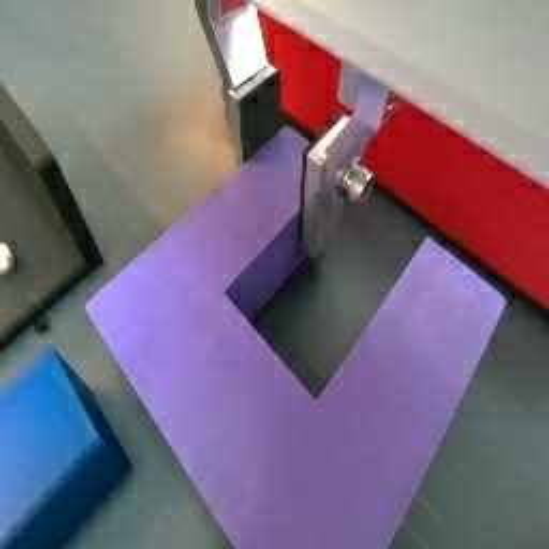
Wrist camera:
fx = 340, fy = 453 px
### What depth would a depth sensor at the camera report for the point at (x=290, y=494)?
about 0.091 metres

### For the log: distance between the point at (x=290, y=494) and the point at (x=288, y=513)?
about 0.004 metres

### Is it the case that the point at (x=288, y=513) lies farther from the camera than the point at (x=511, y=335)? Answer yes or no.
no

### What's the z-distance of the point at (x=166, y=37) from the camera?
about 0.241 metres

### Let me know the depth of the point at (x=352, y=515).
about 0.089 metres

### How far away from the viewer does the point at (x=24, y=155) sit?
about 0.118 metres

